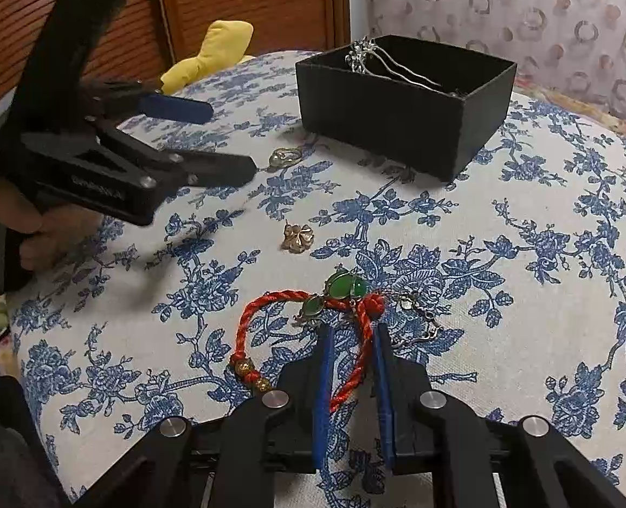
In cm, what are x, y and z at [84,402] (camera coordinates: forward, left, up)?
(12.1, 11.2, -7.0)

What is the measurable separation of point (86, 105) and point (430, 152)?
20.7 cm

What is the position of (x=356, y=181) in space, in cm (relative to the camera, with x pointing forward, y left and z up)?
(20.1, -2.6, 4.4)

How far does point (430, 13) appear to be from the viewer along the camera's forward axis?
5.209 feet

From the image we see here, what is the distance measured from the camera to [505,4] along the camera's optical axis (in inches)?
49.19

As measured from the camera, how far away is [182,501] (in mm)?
52

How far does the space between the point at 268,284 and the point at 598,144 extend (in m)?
0.312

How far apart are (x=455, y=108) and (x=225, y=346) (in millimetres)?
163

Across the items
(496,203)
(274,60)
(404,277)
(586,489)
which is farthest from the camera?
(274,60)

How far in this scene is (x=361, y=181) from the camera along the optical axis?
200 mm

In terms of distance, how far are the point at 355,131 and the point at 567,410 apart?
206 millimetres

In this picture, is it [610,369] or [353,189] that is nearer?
[610,369]

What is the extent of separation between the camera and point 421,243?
0.525 ft

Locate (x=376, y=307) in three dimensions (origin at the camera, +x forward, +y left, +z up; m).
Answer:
(0.137, -0.027, -0.022)

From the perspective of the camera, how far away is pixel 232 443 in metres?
0.063

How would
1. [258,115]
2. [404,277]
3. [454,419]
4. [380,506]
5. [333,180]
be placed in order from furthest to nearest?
1. [258,115]
2. [333,180]
3. [404,277]
4. [380,506]
5. [454,419]

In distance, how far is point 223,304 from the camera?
15.1 cm

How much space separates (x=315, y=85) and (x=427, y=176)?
0.101 m

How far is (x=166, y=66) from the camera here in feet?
2.550

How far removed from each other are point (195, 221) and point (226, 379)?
104 millimetres

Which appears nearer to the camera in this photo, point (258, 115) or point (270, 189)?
point (270, 189)

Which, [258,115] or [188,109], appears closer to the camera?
[188,109]

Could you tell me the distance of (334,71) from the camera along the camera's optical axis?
0.193 metres
